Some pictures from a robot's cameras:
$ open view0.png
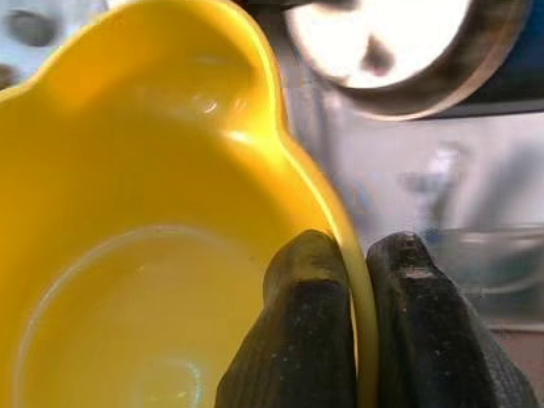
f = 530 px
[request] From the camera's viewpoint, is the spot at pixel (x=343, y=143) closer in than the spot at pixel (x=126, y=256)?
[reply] no
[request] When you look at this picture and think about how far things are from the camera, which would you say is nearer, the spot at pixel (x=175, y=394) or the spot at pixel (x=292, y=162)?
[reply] Weighing the spot at pixel (x=175, y=394) against the spot at pixel (x=292, y=162) for camera distance, the nearer is the spot at pixel (x=292, y=162).
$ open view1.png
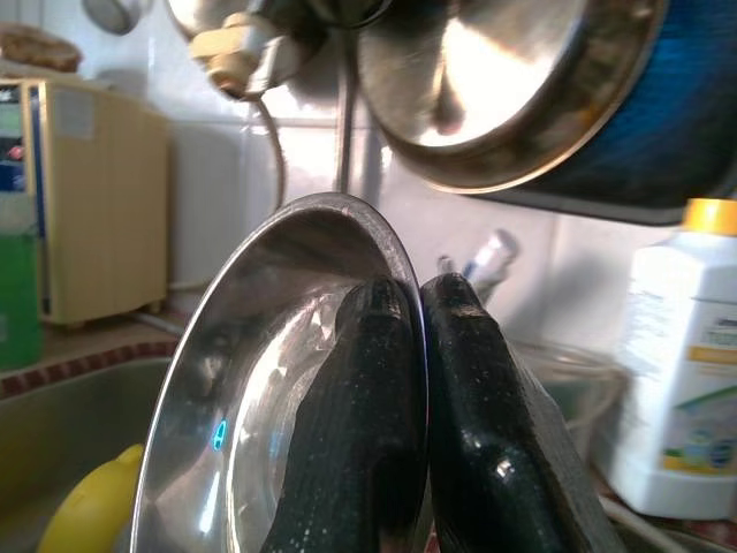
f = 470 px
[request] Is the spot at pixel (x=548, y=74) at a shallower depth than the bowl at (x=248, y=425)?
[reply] no
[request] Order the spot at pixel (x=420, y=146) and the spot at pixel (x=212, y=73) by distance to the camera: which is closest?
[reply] The nearer to the camera, of the spot at pixel (x=420, y=146) and the spot at pixel (x=212, y=73), is the spot at pixel (x=212, y=73).
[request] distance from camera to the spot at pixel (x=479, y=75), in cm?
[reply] The spot at pixel (x=479, y=75) lies at roughly 36.1 centimeters from the camera.
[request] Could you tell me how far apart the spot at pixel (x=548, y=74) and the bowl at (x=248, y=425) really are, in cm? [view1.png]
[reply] The direct distance between the spot at pixel (x=548, y=74) and the bowl at (x=248, y=425) works out to 29.9 centimeters.
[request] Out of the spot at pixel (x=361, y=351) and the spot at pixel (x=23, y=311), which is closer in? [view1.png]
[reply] Of the spot at pixel (x=361, y=351) and the spot at pixel (x=23, y=311), the camera is closer to the spot at pixel (x=361, y=351).
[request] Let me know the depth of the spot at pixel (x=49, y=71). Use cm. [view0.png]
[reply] The depth of the spot at pixel (x=49, y=71) is 13.1 centimeters.
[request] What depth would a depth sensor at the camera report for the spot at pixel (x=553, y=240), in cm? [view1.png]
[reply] In camera coordinates, the spot at pixel (x=553, y=240) has a depth of 42.8 centimeters.
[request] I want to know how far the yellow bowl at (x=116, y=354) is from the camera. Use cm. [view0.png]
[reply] The image puts the yellow bowl at (x=116, y=354) at a depth of 14.6 centimeters.
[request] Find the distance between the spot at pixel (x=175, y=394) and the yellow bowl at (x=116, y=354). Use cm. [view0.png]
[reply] Going straight from the spot at pixel (x=175, y=394) to the yellow bowl at (x=116, y=354) covers 2.1 centimeters.
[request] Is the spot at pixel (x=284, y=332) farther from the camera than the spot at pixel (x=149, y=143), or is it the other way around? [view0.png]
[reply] Between the spot at pixel (x=284, y=332) and the spot at pixel (x=149, y=143), the one lying at greater depth is the spot at pixel (x=149, y=143).
